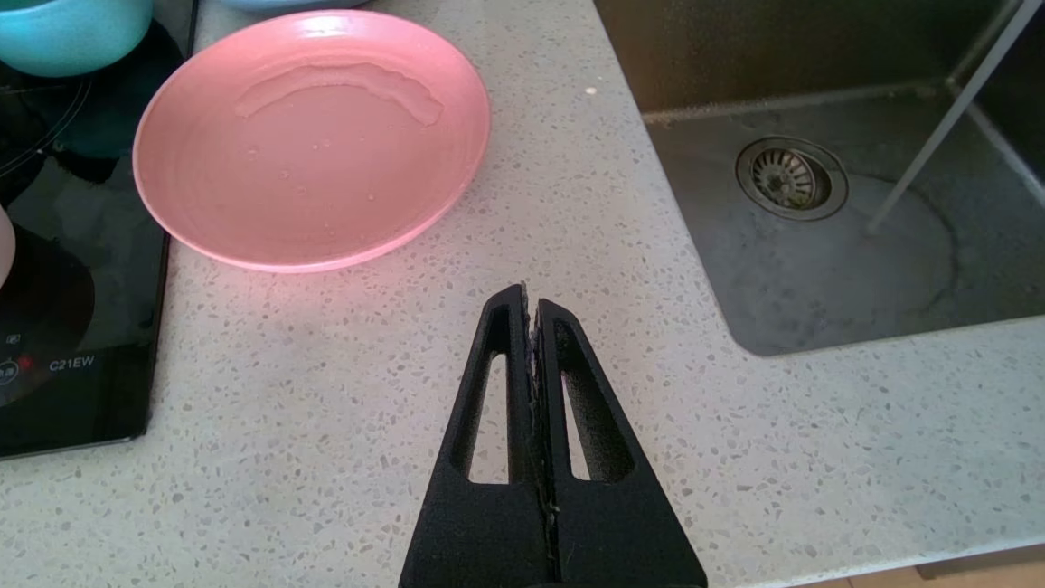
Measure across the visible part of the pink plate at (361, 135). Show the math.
Real size ≈ 19.8 cm
Edges: (133, 164), (489, 119)
Size in the image = sqrt((489 - 133)^2 + (164 - 119)^2) = 359 px
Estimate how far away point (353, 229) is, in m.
0.323
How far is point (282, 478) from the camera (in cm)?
26.8
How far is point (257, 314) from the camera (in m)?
0.306
